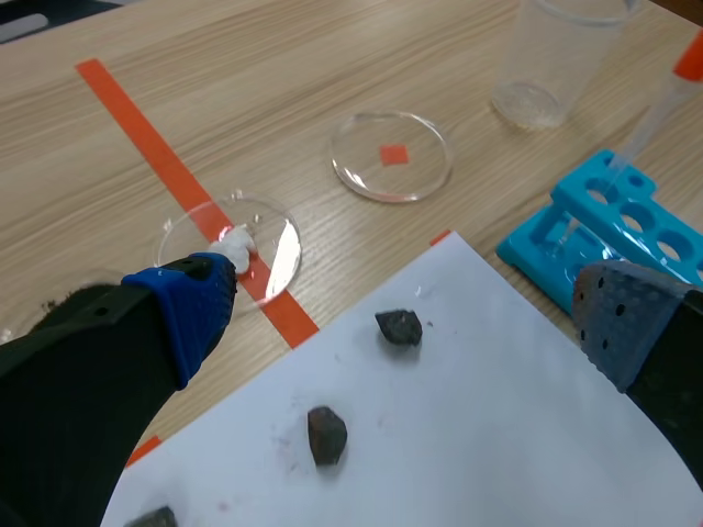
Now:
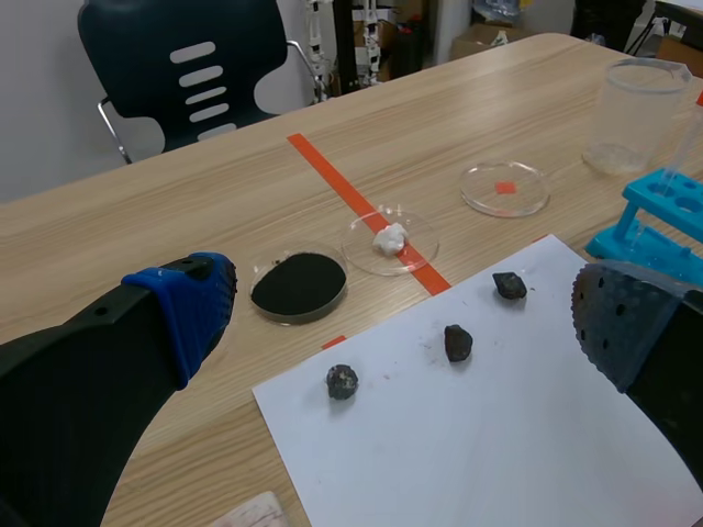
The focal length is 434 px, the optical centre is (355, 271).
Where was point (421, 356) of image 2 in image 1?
[274, 460]
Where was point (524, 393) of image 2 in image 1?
[418, 504]
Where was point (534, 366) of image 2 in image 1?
[431, 455]
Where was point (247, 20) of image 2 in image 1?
out of view
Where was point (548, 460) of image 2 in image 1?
out of view
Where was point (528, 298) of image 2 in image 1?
[424, 340]
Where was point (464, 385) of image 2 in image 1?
[336, 504]
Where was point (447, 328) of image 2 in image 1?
[311, 415]
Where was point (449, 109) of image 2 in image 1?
[321, 21]
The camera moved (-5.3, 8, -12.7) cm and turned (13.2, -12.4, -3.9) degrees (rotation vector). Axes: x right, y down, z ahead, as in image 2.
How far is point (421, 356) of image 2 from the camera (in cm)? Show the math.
In image 1: (274, 460)
Lens distortion: small
Without the rotation = (274, 460) rotated by (-13.2, 12.4, 3.9) degrees = (347, 585)
Disparity in y = 585 - 356 = 229 px
Pixels from centre = 585 - 271 = 314 px
Depth = (focal length · move down - pixels from centre · move ahead) / disparity = (434 · 8 - 314 · (-12.7)) / 229 = (3472 - (-3987.8)) / 229 = 7459.8 / 229 = 32.6 cm
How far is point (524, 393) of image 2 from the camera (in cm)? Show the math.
In image 1: (418, 504)
Lens distortion: small
Without the rotation = (418, 504) rotated by (-13.2, 12.4, 3.9) degrees = (516, 684)
Disparity in y = 684 - 393 = 291 px
Pixels from centre = 684 - 271 = 413 px
Depth = (focal length · move down - pixels from centre · move ahead) / disparity = (434 · 8 - 413 · (-12.7)) / 291 = (3472 - (-5245.1)) / 291 = 8717.1 / 291 = 30.0 cm
